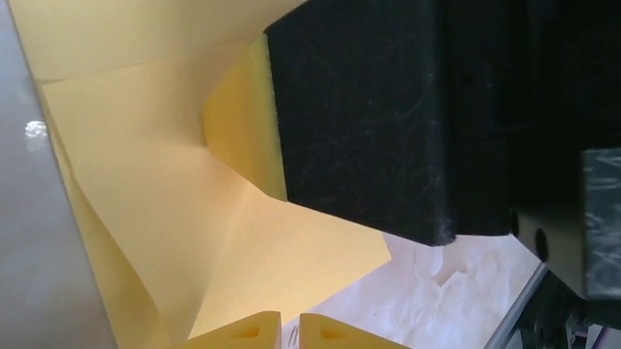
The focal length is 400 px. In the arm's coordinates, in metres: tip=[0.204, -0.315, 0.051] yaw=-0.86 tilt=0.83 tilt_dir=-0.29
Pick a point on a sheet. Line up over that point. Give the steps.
Sheet: pixel (152, 192)
Spot straight below the gripper: (206, 293)
Gap right in the picture ≈ -0.016 m
Gap up in the picture ≈ 0.031 m
Picture right, in the arm's axes = (cos(yaw), sin(yaw)) = (cos(-0.86), sin(-0.86)) = (0.652, -0.758)
Picture up, in the arm's axes = (-sin(yaw), cos(yaw)) = (0.758, 0.652)
Move = gap right × picture right + gap up × picture up = -0.016 × (0.652, -0.758) + 0.031 × (0.758, 0.652) = (0.013, 0.032) m
Goal = tip + move = (0.204, -0.315) + (0.013, 0.032) = (0.217, -0.283) m
Distance to move = √(0.013² + 0.032²) = 0.035 m
Lined up to begin with (within 0.02 m)? 0.035 ≥ 0.02, so no
